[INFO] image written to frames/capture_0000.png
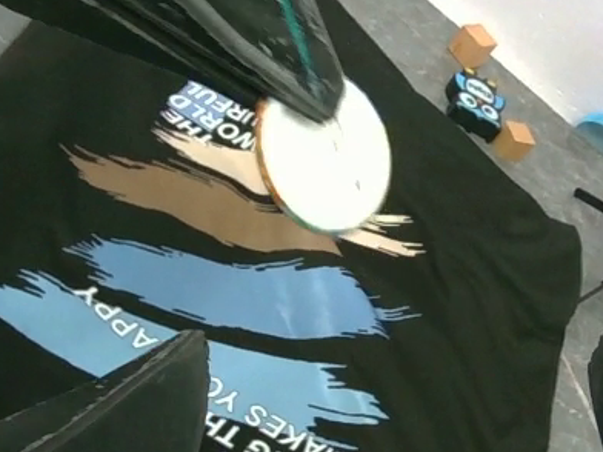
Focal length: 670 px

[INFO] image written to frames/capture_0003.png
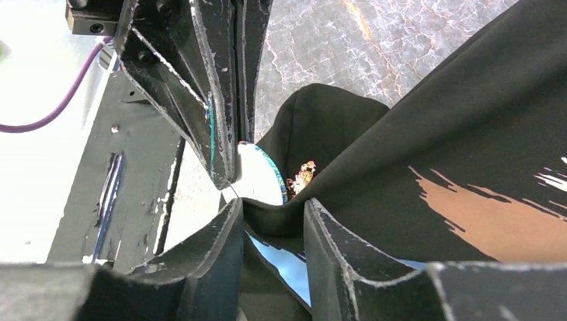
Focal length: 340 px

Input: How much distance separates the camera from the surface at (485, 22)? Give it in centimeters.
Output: It's roughly 26.1 cm from the lens.
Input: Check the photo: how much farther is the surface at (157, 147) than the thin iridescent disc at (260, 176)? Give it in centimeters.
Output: by 16.9 cm
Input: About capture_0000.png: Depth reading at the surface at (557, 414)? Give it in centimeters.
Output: Roughly 42.2 cm from the viewpoint.
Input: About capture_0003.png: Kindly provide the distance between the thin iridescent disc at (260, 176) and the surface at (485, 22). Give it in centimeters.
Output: My estimate is 23.4 cm.
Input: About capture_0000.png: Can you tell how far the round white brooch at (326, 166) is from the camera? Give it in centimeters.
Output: About 16.9 cm.
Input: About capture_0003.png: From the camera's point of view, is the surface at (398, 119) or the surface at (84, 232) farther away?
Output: The more distant is the surface at (84, 232).
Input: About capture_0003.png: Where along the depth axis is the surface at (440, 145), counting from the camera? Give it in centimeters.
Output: 19.9 cm.
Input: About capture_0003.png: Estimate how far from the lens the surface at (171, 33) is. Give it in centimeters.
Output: It's 15.1 cm away.
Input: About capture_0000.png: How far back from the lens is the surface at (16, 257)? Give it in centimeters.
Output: Somewhere near 31.3 cm.
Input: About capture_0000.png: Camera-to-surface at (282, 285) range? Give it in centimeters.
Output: 39.4 cm or so.
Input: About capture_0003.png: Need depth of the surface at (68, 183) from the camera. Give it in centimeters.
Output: Somewhere near 32.6 cm.
